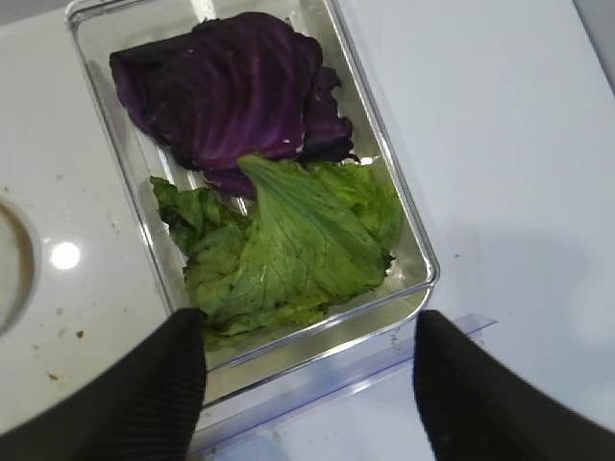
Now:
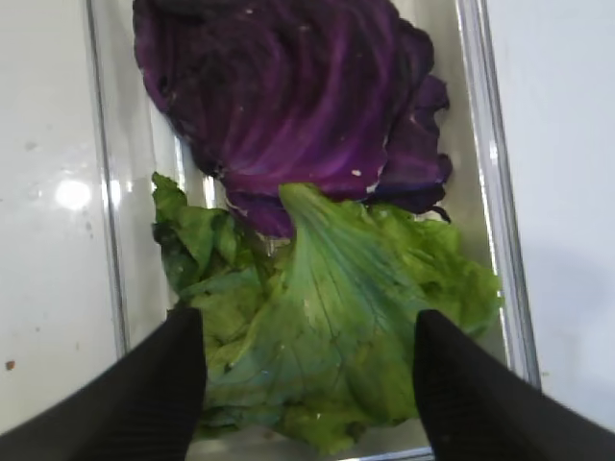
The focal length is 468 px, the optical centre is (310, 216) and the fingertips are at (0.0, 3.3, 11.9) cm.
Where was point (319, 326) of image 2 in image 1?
[286, 248]
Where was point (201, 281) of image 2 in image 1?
[201, 240]
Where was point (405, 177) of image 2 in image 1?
[321, 138]
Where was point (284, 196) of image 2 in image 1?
[242, 165]
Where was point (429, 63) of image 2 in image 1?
[320, 59]
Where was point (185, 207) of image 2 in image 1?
[178, 194]
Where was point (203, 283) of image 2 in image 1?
[202, 241]
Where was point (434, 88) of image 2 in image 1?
[327, 74]
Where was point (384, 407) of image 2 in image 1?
[342, 290]
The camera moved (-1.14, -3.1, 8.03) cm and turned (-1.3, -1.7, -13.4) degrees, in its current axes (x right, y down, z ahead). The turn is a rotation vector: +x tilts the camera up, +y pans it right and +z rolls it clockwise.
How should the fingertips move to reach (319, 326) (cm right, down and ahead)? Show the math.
In image 1: (286, 248)
Lens distortion: small
Without the rotation = (286, 248) rotated by (1.3, 1.7, 13.4) degrees = (294, 233)
Shift in y = 233 − 326 = -93 px
Pixels from centre = 233 − 216 = 17 px
Depth = (focal length × move down − pixels from centre × move ahead) / shift = (468 × (-3.1) − 17 × 8.03) / (-93) = (-1450.8 − 136.51) / (-93) = -1587.31 / (-93) = 17.1 cm
Right of the camera = (x − centre x) × depth / focal length = (319 − 310) × 17.1 / 468 = 0.3 cm
Down from the camera = (y − centre y) × depth / focal length = (326 − 216) × 17.1 / 468 = 4.0 cm
From the fingertips = (right, down, depth) − fingertips = (0.3, 4.0, 17.1) − (0.0, 3.3, 11.9) = (0.3, 0.7, 5.2) cm
Between the fingers? no
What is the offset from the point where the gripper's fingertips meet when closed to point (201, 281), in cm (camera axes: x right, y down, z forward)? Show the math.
In image 1: (201, 240)
Lens distortion: small
Without the rotation = (201, 240) rotated by (1.3, 1.7, 13.4) degrees = (214, 205)
Shift in y = 205 − 281 = -76 px
Pixels from centre = 205 − 216 = -11 px
Depth = (focal length × move down − pixels from centre × move ahead) / shift = (468 × (-3.1) − (-11) × 8.03) / (-76) = (-1450.8 − (-88.33)) / (-76) = -1362.47 / (-76) = 17.9 cm
Right of the camera = (x − centre x) × depth / focal length = (201 − 310) × 17.9 / 468 = -4.2 cm
Down from the camera = (y − centre y) × depth / focal length = (281 − 216) × 17.9 / 468 = 2.5 cm
From the fingertips = (right, down, depth) − fingertips = (-4.2, 2.5, 17.9) − (0.0, 3.3, 11.9) = (-4.2, -0.8, 6.0) cm
Between the fingers? no
